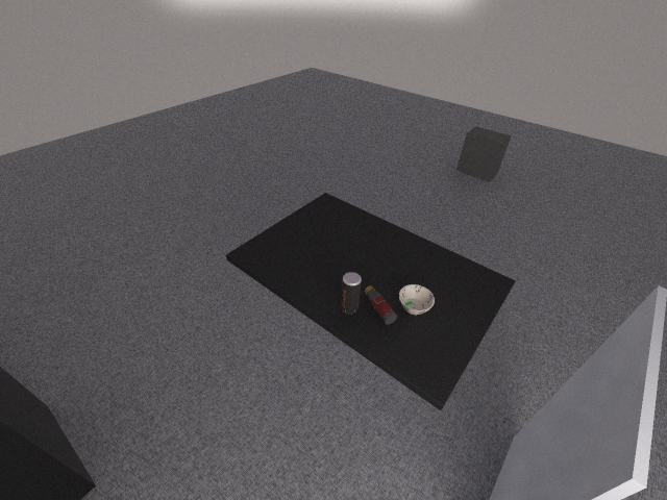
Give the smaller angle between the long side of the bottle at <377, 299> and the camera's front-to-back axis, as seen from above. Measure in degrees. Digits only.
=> 27
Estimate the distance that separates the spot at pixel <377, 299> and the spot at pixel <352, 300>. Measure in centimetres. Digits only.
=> 8.6
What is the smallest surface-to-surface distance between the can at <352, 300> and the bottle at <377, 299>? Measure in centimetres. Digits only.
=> 3.4
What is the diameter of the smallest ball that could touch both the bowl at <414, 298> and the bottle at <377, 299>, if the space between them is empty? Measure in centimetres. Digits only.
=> 3.3
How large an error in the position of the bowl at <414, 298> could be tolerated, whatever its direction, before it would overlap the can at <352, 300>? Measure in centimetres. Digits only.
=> 12.1
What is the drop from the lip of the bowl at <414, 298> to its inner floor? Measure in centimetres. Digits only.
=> 3.9
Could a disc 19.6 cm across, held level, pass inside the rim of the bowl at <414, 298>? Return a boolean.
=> False
